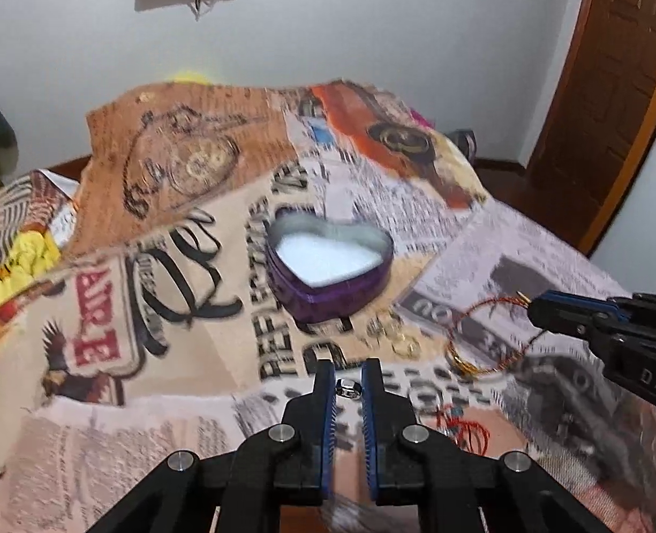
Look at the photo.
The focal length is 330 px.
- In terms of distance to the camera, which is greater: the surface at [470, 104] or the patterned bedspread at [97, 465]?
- the surface at [470, 104]
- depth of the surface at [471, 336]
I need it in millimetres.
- approx. 217mm
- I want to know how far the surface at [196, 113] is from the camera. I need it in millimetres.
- approx. 539mm
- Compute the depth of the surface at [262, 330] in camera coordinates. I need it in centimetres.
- approx. 21.5cm
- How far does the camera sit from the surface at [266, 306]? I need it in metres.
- approx. 0.233m
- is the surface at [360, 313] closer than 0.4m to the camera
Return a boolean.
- true
